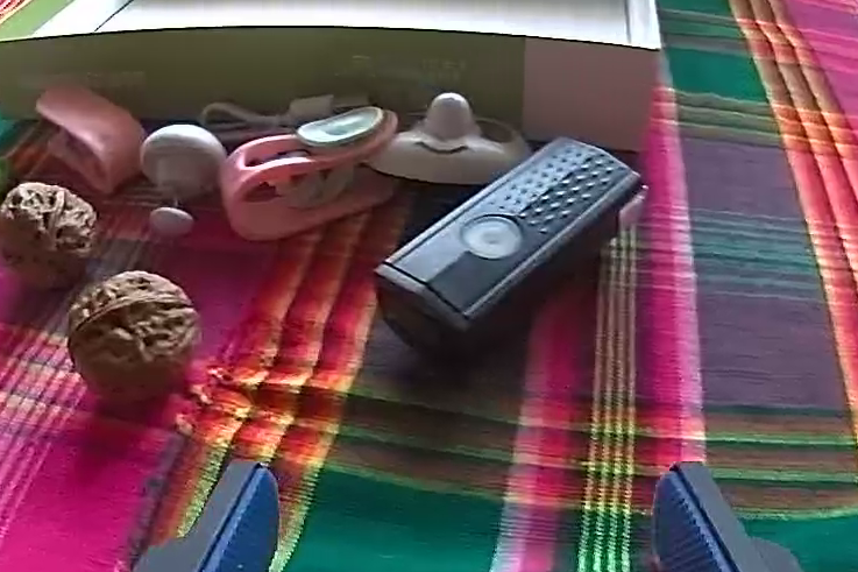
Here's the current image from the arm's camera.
Which way would a fan aimed from the pink clip at x=267, y=181 at the black remote at x=474, y=275 push the air, right or left as seen by the camera?
Answer:
Right
If the robot clears objects from left to right in the image, which does it pick first, the walnut at x=130, y=323 or the black remote at x=474, y=275?
Answer:
The walnut
If the picture were rotated 270 degrees clockwise, would the walnut at x=130, y=323 appear above or below the pink clip at x=267, y=181?
Answer:
Below
Using top-left origin pixel coordinates, which of the black remote at x=474, y=275 or the pink clip at x=267, y=181 has the minimum vertical coordinate?
Answer:
The pink clip
